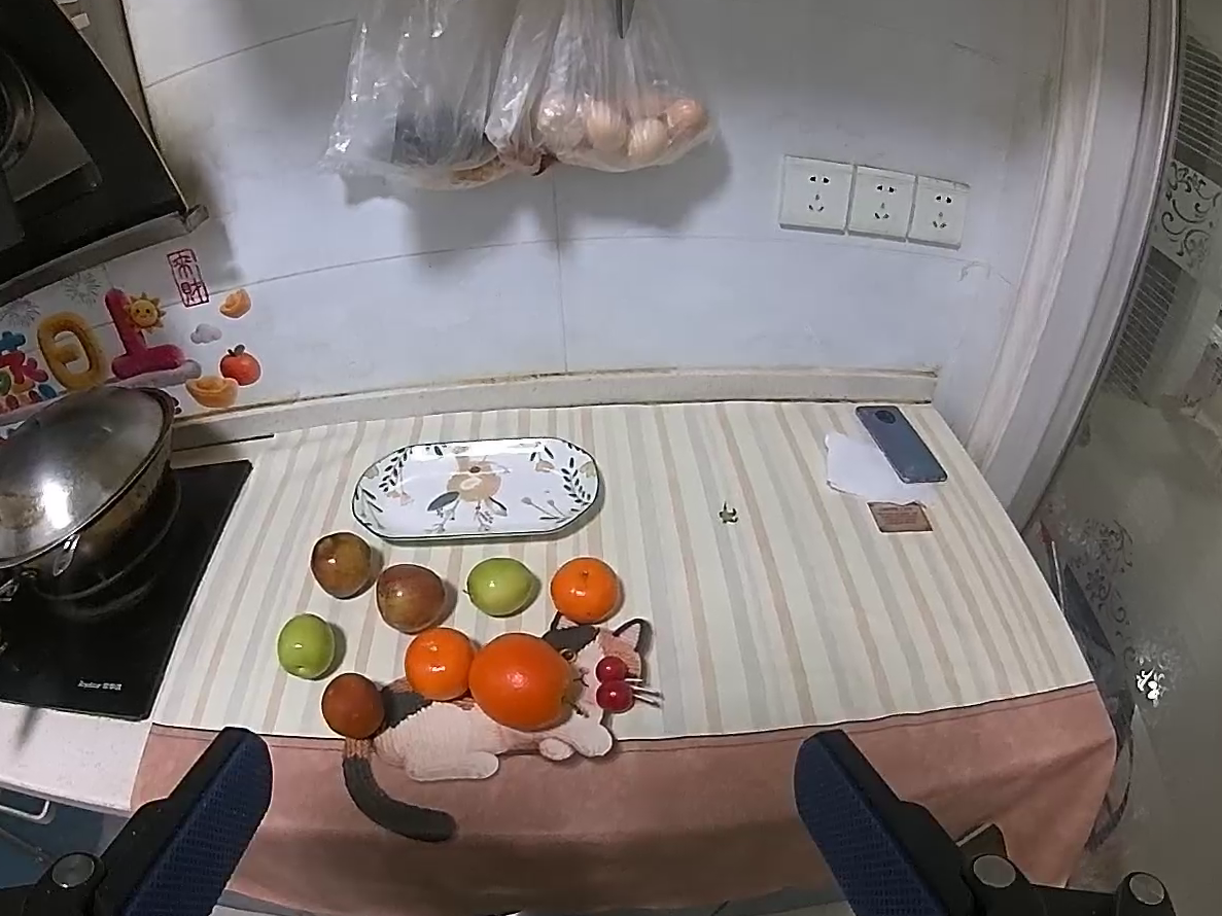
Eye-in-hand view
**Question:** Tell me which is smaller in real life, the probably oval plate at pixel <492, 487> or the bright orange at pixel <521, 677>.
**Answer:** The bright orange.

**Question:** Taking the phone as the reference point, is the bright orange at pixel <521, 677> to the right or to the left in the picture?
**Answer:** Left.

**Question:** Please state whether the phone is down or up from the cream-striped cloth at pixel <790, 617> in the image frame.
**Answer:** Up.

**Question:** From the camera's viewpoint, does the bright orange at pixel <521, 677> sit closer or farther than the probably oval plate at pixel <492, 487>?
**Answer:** Closer.

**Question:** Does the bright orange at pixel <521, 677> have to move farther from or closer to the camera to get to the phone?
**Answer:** Farther.

